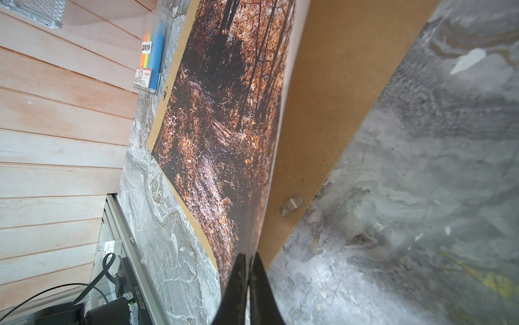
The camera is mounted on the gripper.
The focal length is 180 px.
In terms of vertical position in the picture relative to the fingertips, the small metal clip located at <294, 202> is further up.
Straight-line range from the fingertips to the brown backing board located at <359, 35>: 5.9 in.
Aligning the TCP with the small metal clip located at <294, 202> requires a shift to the right.
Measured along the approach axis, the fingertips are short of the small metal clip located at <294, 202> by 1.9 in.
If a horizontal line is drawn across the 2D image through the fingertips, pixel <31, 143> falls above it.
